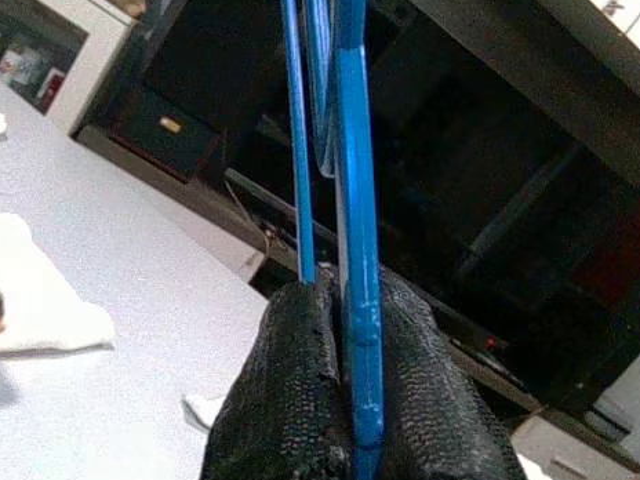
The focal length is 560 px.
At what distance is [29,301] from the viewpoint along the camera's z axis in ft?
1.244

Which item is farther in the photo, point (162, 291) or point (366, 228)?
point (162, 291)

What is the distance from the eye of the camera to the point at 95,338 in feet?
1.268

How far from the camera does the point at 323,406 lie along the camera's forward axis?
6.1cm

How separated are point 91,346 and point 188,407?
8.2 centimetres

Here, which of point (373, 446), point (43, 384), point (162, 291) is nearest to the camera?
point (373, 446)

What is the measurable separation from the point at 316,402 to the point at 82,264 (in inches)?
18.63

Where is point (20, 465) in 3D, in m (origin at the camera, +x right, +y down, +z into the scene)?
(-0.147, 0.110, 0.261)

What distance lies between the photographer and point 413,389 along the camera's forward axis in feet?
0.213

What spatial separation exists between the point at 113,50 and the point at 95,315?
981mm

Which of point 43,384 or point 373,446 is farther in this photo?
point 43,384

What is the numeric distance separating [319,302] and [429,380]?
20 millimetres

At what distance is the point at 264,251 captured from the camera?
1.413m

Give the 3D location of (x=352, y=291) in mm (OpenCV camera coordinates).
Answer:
(4, 6, 68)

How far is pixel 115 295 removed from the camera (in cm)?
47.2

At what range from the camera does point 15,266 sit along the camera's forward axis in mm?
400

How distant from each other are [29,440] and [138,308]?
20.7 cm

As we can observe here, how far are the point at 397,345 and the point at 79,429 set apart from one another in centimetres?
29.4

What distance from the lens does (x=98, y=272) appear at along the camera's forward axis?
489 millimetres

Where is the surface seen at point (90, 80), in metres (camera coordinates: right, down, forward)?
(-0.514, -0.355, 1.207)

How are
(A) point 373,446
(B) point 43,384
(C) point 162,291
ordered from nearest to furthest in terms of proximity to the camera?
(A) point 373,446
(B) point 43,384
(C) point 162,291

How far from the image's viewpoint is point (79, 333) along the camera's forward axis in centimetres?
37.5
